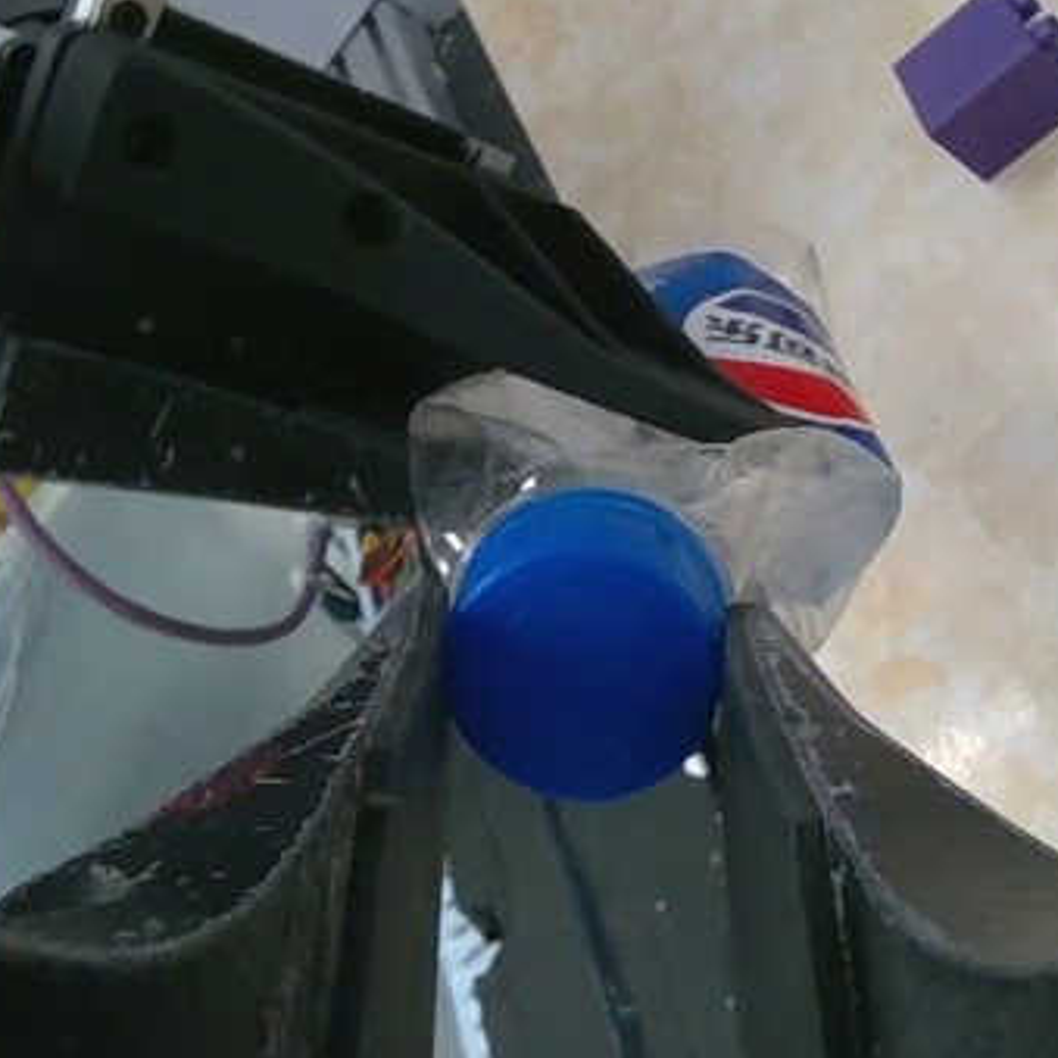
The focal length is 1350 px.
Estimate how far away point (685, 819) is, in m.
0.405
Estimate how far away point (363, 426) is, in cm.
20.8
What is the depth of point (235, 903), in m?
0.071
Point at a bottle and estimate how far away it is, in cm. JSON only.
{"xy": [607, 529], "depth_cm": 14.0}
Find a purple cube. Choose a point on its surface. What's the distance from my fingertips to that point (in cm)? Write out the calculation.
Where the fingertips would meet: at (595, 633), depth ≈ 14.9 cm
Purple cube: at (994, 76), depth ≈ 37.1 cm
Ahead = object depth - fingertip depth = 37.1 - 14.9 = 22.2 cm
Right of the fingertips ≈ 10.4 cm
Down from the fingertips ≈ -12.2 cm
Straight-line distance = sqrt(ahead^2 + right^2 + down^2) = sqrt(22.2^2 + 10.4^2 + (-12.2)^2) = 27.4 cm
